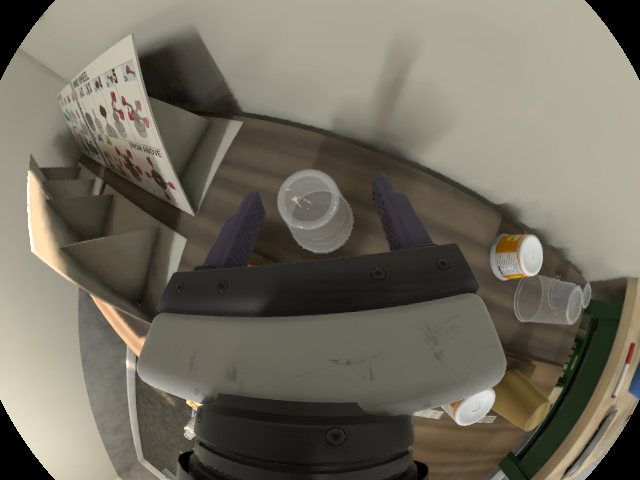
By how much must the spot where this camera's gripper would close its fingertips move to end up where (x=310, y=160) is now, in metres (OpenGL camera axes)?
(-0.012, 0.091, -0.170)

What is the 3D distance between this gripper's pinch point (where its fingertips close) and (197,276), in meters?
0.100

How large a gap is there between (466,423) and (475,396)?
4.3 cm

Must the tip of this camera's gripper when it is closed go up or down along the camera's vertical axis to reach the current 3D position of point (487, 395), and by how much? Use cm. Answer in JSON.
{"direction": "down", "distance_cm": 21.8}

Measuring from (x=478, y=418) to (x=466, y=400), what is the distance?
51 mm

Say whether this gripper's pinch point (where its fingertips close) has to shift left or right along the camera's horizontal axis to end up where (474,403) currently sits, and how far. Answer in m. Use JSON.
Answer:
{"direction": "right", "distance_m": 0.185}

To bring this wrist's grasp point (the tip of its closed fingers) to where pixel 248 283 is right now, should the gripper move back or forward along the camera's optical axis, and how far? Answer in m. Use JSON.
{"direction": "back", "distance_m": 0.084}

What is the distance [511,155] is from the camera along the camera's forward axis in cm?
18.0

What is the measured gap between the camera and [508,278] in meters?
0.249

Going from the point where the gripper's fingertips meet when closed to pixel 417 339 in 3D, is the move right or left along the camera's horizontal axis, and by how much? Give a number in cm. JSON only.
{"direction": "right", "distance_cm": 2.6}

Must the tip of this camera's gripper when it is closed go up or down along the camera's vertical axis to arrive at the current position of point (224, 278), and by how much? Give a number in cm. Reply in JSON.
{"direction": "down", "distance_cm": 4.6}

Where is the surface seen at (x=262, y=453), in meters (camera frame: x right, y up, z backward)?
(-0.010, -0.037, -0.023)

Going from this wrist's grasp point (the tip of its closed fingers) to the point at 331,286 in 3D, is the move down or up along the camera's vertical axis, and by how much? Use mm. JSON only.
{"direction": "down", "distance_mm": 46}

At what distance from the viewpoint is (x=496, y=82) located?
111 millimetres

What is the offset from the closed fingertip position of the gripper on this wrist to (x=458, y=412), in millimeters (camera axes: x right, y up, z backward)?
(163, -231, -5)

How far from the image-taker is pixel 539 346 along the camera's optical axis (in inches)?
9.14

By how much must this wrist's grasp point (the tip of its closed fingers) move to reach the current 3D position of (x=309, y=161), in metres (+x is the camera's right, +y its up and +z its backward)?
(-0.013, 0.089, -0.170)

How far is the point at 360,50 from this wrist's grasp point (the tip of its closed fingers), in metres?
0.167

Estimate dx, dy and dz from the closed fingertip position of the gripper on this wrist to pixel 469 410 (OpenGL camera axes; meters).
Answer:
(0.180, -0.235, -0.005)

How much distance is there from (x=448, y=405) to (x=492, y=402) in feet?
0.199
